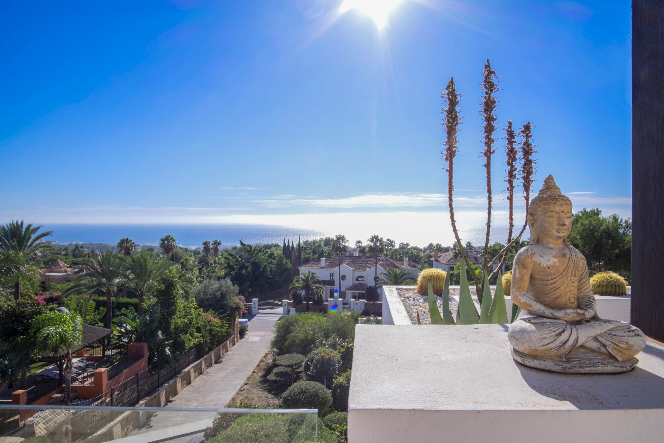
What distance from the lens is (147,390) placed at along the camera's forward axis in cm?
1272

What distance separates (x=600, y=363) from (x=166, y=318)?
16.0 meters

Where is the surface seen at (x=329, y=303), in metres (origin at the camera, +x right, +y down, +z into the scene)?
(-0.20, 7.20, 30.69)

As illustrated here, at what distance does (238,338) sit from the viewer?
74.0ft

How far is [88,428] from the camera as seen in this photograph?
2.64m

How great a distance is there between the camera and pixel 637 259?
4523 millimetres

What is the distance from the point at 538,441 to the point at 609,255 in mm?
16659

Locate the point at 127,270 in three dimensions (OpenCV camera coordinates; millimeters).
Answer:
(-12722, 3038, 21734)

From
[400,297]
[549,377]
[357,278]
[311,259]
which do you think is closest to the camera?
[549,377]

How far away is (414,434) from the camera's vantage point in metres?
2.12

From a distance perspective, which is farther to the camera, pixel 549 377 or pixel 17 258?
pixel 17 258

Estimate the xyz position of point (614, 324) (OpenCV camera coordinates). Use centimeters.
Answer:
(219, 79, 271)

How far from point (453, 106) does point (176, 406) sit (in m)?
13.6

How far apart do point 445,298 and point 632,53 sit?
424cm

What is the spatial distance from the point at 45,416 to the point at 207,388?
44.1 ft

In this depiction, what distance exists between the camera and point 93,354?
16.1 metres

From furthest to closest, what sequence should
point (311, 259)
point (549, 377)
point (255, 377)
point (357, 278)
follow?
point (311, 259), point (357, 278), point (255, 377), point (549, 377)

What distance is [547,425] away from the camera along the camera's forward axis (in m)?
2.09

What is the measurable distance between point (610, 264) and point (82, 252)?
2479 inches

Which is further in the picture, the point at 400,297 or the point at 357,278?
the point at 357,278

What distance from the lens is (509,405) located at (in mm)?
2145

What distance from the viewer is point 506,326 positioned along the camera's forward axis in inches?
154

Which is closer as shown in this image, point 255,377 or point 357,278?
point 255,377
